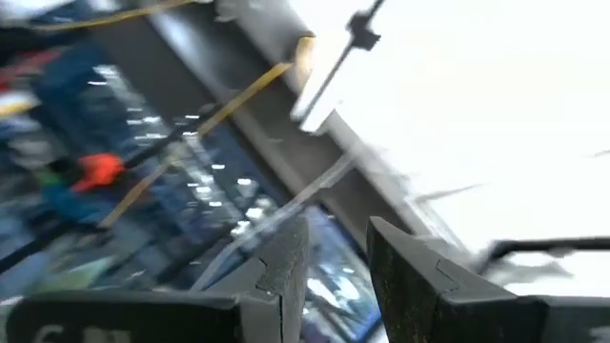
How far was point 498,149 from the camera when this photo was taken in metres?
2.411

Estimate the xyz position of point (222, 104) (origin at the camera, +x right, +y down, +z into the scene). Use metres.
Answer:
(-1.000, -0.828, 3.614)

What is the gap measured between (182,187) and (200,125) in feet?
2.407

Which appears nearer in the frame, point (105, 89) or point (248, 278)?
point (248, 278)

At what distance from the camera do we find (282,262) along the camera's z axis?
71 millimetres

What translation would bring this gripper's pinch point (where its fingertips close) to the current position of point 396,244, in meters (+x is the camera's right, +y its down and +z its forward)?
(0.014, -0.001, -0.028)

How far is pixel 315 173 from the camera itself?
379.6 cm

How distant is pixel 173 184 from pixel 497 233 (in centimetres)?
334.5

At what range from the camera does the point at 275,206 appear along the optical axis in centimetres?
362.0

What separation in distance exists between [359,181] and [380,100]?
1245mm

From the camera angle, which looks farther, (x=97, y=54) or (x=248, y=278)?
(x=97, y=54)

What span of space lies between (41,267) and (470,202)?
11.951 ft

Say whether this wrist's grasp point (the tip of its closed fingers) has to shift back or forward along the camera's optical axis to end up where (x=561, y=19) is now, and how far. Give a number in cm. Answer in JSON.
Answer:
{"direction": "forward", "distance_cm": 156.4}

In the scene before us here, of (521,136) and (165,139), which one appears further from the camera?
(165,139)

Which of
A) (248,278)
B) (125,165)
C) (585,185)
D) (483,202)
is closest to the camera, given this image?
(248,278)

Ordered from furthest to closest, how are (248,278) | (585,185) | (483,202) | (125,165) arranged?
(125,165) → (483,202) → (585,185) → (248,278)

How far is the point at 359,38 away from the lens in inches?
78.00

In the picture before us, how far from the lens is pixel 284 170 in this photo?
3.686 m

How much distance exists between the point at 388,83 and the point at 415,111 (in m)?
0.354

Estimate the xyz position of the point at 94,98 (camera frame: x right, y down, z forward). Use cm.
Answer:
(-226.5, -81.2, 324.8)

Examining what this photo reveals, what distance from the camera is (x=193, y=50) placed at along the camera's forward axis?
11.794ft

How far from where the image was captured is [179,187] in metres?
3.368

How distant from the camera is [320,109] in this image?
2.446 m

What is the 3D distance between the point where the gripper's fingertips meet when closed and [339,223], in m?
3.716

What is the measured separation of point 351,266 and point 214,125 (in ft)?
7.615

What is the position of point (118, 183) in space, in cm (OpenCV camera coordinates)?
(-196.1, 8.8, 317.6)

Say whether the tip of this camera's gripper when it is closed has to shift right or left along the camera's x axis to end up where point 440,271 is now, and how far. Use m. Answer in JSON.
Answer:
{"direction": "right", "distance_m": 0.019}
